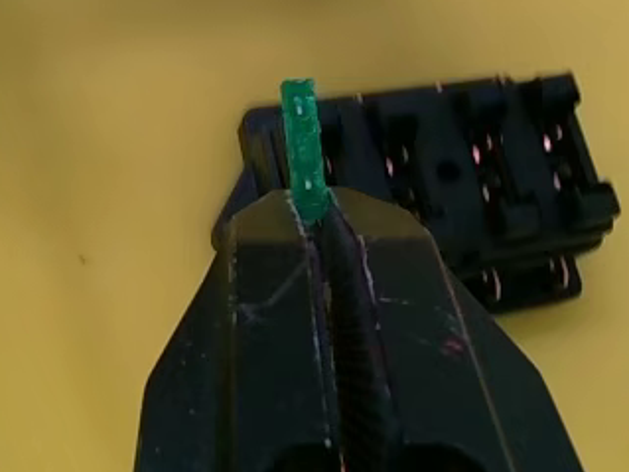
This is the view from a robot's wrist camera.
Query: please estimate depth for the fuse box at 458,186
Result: Looks like 14.6 centimeters.
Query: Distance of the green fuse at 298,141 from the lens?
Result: Somewhere near 10.0 centimeters.
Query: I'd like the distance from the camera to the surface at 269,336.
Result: It's 6.7 centimeters away.
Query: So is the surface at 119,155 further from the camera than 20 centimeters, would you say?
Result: nope
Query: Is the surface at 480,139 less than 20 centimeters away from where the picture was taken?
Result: yep
